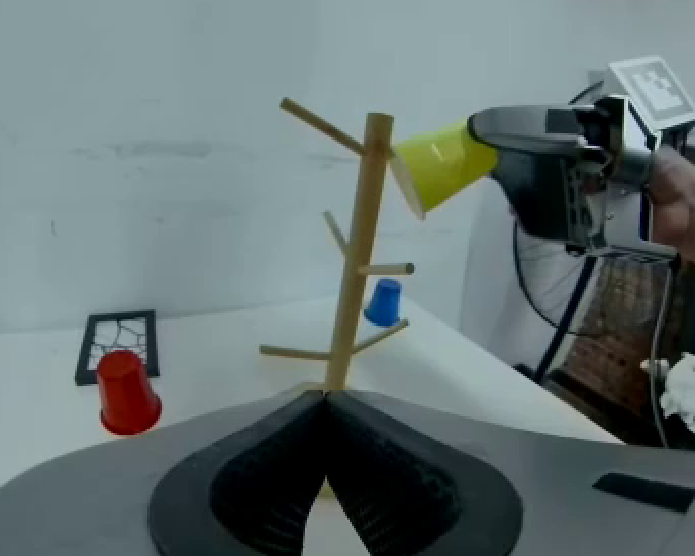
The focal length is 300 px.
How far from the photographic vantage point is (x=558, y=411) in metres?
0.427

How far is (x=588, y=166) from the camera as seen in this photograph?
7.58 inches

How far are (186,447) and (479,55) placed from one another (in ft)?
2.958

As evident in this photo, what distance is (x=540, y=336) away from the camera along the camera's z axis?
5.517ft

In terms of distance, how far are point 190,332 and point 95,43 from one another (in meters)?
0.462

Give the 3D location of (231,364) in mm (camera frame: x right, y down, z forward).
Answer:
(-167, 130, 423)

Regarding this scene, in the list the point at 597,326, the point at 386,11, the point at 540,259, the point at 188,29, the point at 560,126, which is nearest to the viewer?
the point at 560,126

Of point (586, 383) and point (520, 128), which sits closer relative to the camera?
point (520, 128)

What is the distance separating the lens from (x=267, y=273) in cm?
56.2

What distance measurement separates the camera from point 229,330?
1.616 ft

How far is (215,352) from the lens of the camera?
17.23 inches

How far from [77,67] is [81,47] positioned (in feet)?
0.096

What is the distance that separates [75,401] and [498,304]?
1275 millimetres

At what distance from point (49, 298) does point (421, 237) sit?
0.778 m

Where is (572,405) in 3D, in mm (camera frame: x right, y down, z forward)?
(1297, 751, 1532)

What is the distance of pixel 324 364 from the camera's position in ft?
1.523

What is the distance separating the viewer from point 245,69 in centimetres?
38.9

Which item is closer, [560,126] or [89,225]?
[560,126]

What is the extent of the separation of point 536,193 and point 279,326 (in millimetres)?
439

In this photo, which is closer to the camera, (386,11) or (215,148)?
(215,148)

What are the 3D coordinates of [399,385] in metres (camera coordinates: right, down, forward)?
(0.078, 0.160, 0.450)

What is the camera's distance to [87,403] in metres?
0.290

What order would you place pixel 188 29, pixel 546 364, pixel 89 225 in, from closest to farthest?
pixel 188 29, pixel 89 225, pixel 546 364
